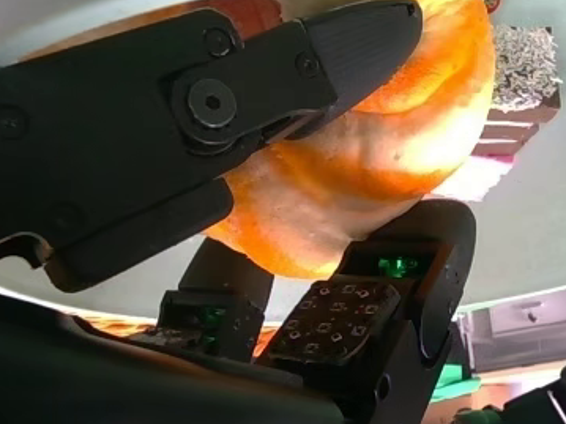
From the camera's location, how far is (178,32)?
80 mm

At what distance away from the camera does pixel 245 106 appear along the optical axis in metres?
0.083

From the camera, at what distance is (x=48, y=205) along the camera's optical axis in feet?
0.237

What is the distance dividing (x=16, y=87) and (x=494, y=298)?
0.188 metres

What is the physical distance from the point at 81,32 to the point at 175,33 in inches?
0.45

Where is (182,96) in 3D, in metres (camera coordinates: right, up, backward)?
(-0.012, 0.014, -0.079)

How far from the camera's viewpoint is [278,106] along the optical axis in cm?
8.5

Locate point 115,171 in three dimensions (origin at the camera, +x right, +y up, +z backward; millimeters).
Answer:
(-20, 5, -76)

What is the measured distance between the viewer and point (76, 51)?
0.074 m

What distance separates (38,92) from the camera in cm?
7.2

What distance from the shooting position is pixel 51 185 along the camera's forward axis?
7.3cm

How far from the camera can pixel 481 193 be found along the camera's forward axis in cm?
20.4

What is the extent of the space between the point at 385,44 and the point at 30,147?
54 millimetres

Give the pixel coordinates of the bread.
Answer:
[383,159]

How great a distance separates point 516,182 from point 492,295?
0.042m
